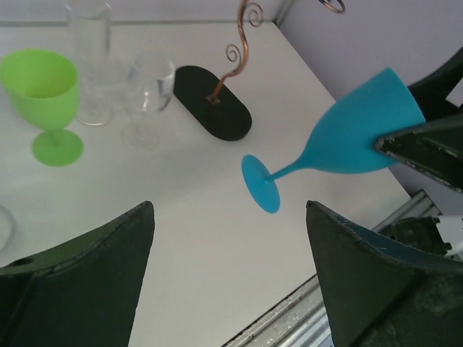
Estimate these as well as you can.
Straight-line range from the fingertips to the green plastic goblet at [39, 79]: 0.370 m.
